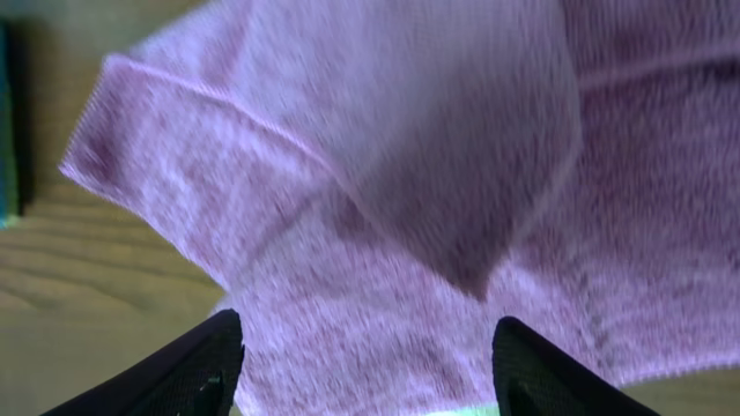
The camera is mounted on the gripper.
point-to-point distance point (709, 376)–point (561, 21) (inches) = 5.0
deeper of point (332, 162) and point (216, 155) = point (216, 155)
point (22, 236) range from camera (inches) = 9.6
